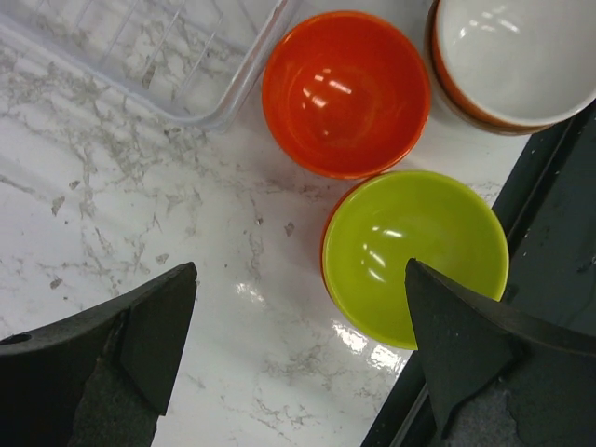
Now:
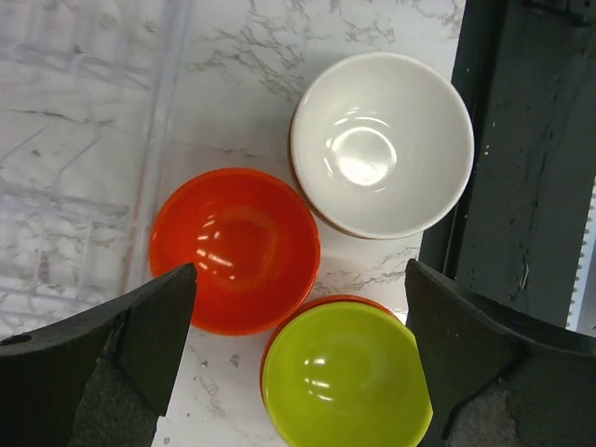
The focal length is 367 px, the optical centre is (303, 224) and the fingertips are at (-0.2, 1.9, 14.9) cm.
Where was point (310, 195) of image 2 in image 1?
[445, 57]
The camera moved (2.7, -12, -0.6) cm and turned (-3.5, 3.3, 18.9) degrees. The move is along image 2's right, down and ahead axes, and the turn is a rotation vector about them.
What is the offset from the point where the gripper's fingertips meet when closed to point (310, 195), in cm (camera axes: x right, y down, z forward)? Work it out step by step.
Same point in image 1: (445, 57)
Lens distortion: small
Corrected for the turn = (445, 57) rotated by (3.5, -3.3, -18.9) degrees = (360, -2)
Shift in y = -2 - 195 = -197 px
Pixels from centre = -2 - 224 = -226 px
Depth = (focal length · move down - pixels from centre · move ahead) / shift = (367 · (-12) - (-226) · (-0.6)) / (-197) = (-4404 - 135.6) / (-197) = -4539.6 / (-197) = 23.0 cm
Right of the camera = (x - centre x) · depth / focal length = (310 - 303) · 23.0 / 367 = 0.4 cm
Down from the camera = (y - centre y) · depth / focal length = (195 - 224) · 23.0 / 367 = -1.8 cm
Offset = (right, down, depth) - fingertips = (0.4, -1.8, 23.0) - (-0.2, 1.9, 14.9) = (0.6, -3.7, 8.1) cm
Between the fingers? no
